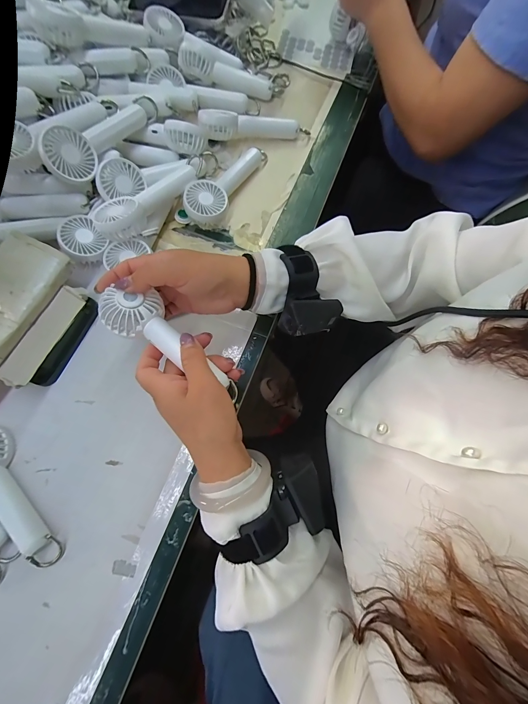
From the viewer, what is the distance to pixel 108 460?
0.321 metres

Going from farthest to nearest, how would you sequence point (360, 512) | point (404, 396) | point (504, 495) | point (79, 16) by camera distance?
point (79, 16)
point (404, 396)
point (360, 512)
point (504, 495)

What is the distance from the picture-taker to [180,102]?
41.0 cm

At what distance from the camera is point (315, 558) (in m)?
0.247

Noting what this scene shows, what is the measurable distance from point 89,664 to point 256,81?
0.751 m

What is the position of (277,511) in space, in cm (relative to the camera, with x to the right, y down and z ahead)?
(1.2, 14.0, 25.3)

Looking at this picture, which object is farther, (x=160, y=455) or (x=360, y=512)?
(x=160, y=455)

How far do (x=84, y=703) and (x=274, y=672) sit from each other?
18.8 centimetres

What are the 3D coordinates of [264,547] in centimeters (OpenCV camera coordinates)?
(0.0, 15.4, 22.9)

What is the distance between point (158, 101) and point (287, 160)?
7.60 inches

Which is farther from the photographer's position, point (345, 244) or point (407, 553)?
point (345, 244)

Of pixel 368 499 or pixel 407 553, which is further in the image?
pixel 368 499

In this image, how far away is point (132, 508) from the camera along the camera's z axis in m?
0.308

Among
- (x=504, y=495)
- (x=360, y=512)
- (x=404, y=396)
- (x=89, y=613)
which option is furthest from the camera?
(x=89, y=613)

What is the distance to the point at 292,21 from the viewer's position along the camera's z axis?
0.523 metres

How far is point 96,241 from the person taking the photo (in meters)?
0.361

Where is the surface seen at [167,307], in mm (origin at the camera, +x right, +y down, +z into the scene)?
(-111, -51, 331)

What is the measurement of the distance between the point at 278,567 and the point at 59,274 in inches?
14.44

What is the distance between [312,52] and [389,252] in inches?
18.29

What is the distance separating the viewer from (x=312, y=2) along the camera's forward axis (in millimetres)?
546

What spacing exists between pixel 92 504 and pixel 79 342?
184mm

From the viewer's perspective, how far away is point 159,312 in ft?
0.924

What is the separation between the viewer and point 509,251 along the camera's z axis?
23.0cm
